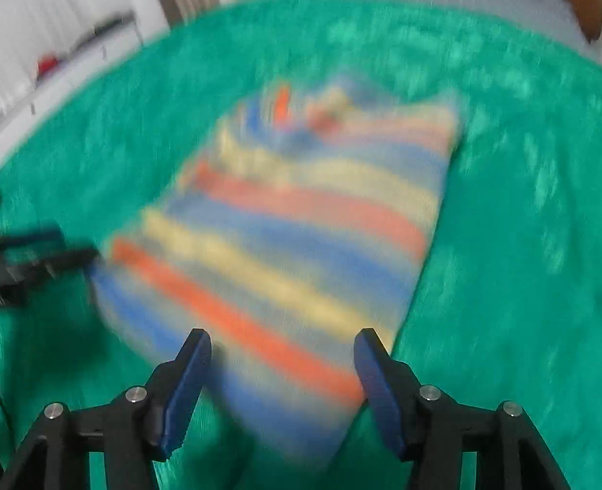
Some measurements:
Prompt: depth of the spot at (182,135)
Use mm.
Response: 272 millimeters

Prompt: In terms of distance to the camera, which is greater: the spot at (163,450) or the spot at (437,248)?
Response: the spot at (437,248)

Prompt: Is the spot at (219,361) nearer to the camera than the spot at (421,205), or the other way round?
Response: the spot at (219,361)

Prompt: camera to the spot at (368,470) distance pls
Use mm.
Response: 102 millimeters

